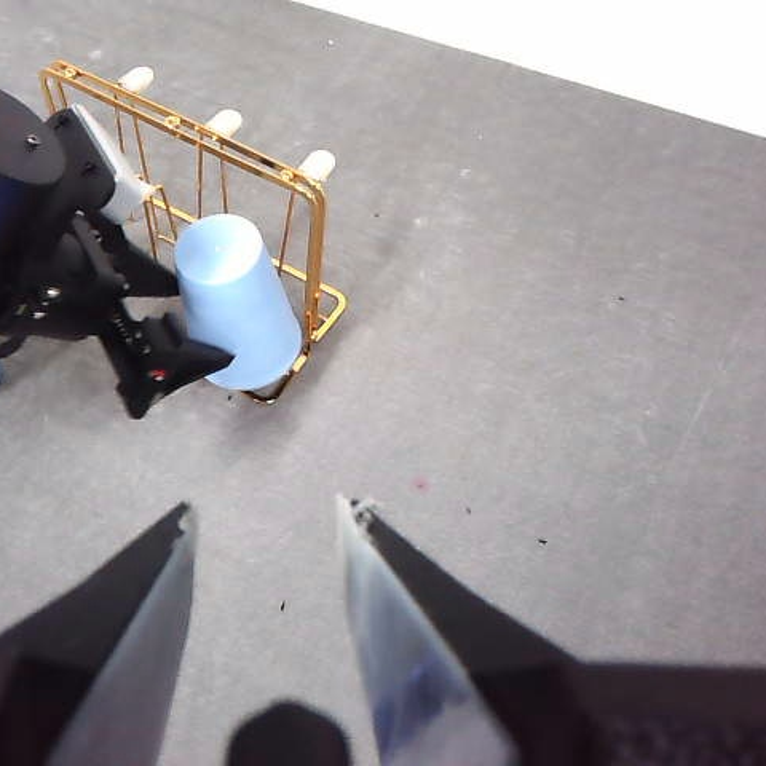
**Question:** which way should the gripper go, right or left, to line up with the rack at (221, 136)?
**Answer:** left

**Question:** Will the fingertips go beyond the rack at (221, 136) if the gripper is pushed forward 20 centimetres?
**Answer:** no

